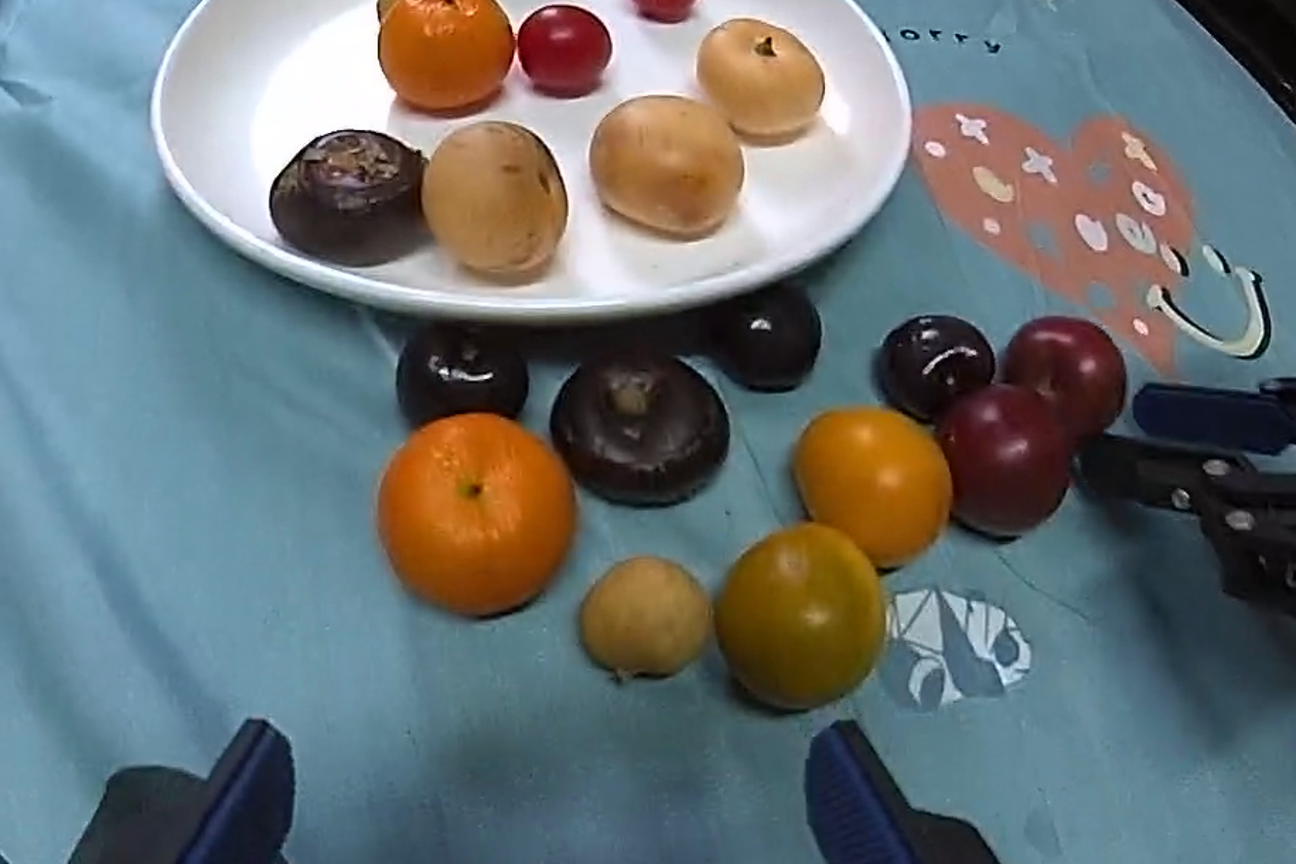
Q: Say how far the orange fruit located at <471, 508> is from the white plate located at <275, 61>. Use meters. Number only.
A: 0.213
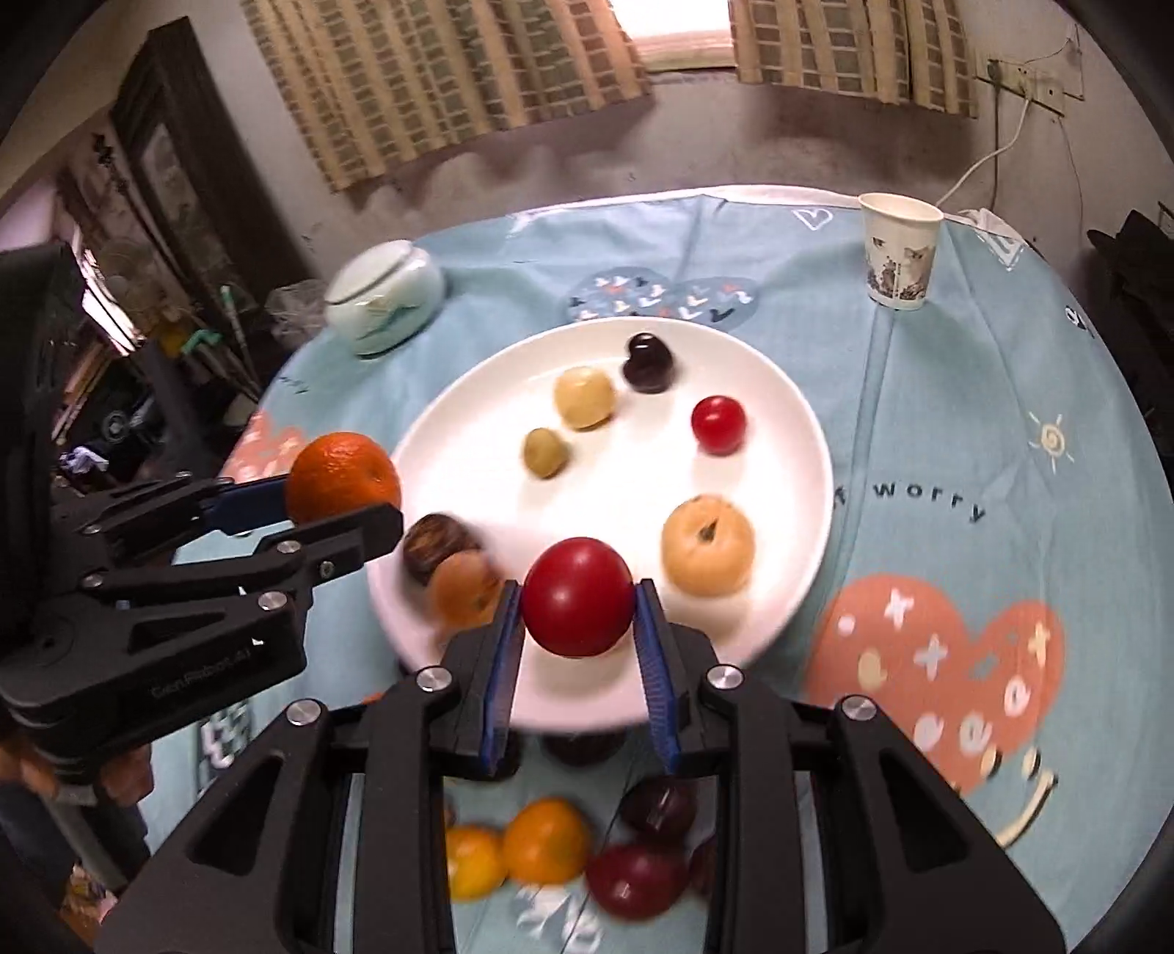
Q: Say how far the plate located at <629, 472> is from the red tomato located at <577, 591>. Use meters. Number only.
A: 0.151
